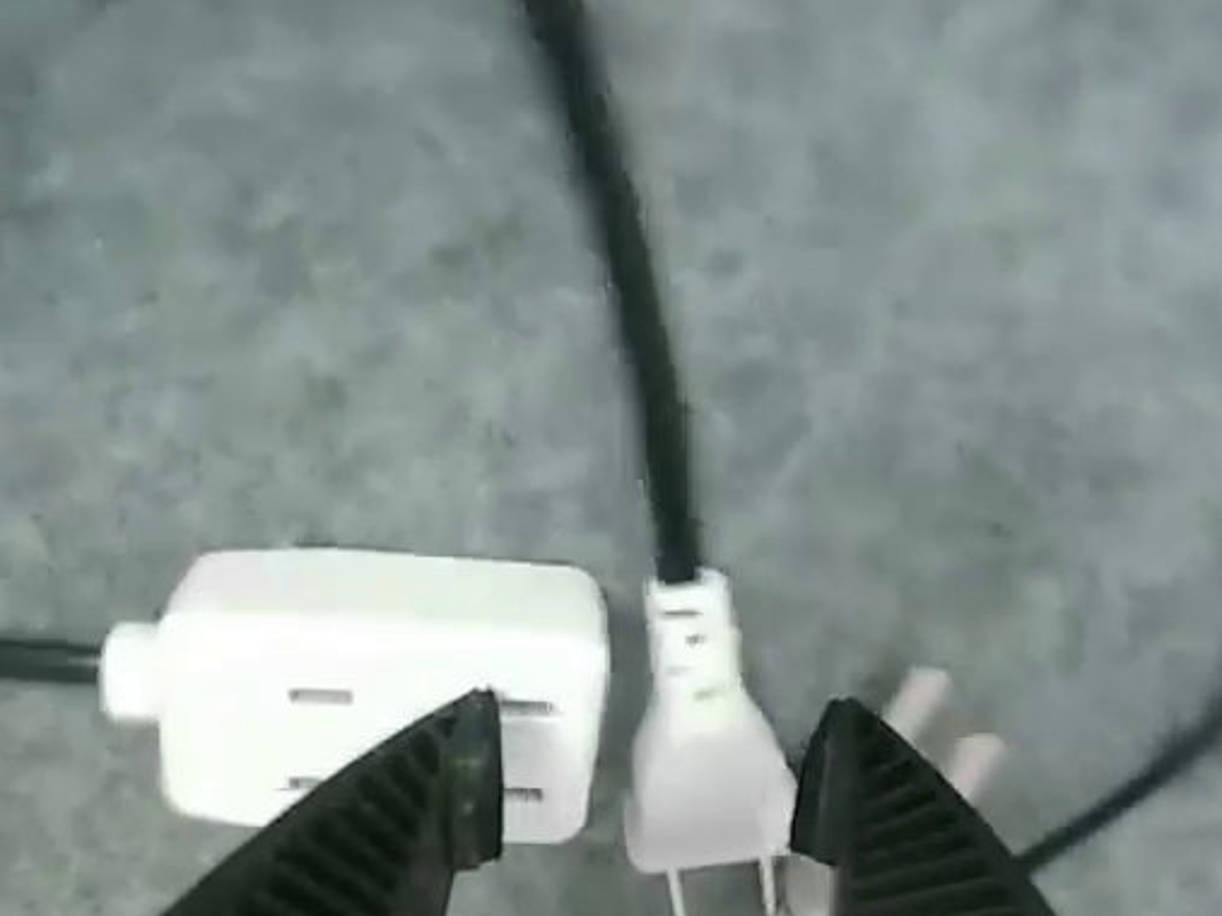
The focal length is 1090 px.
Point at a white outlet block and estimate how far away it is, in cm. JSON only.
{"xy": [377, 678], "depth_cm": 13.3}
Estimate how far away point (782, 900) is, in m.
0.171
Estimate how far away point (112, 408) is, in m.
0.129
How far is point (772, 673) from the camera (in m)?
0.156
